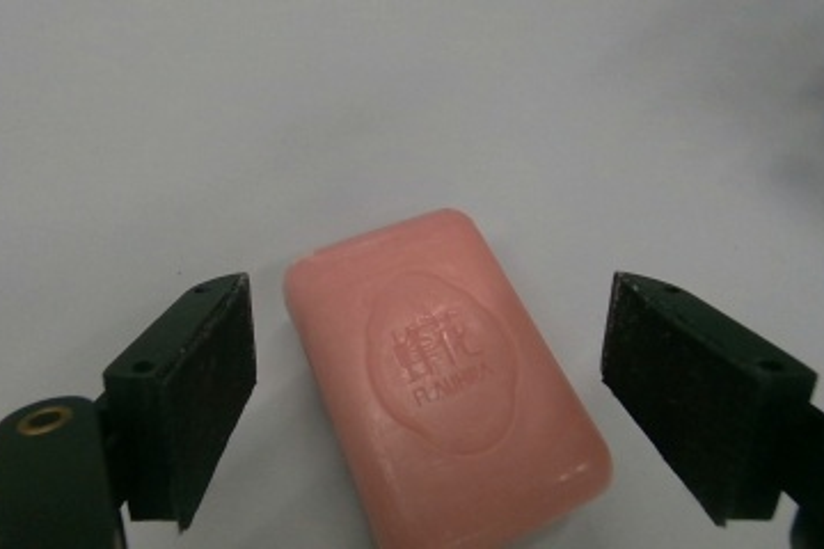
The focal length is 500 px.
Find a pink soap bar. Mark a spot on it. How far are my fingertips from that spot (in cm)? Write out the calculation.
Where the fingertips would meet: at (422, 303), depth ≈ 11.2 cm
Pink soap bar: at (477, 454), depth ≈ 9.8 cm
Ahead = object depth − fingertip depth = 9.8 − 11.2 = -1.4 cm
Right of the fingertips ≈ 1.0 cm
Down from the fingertips ≈ 2.9 cm
Distance = √(ahead² + right² + down²) = √((-1.4)² + 1.0² + 2.9²) = 3.4 cm
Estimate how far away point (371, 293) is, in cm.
11.4
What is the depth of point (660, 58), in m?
0.199
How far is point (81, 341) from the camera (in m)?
0.136
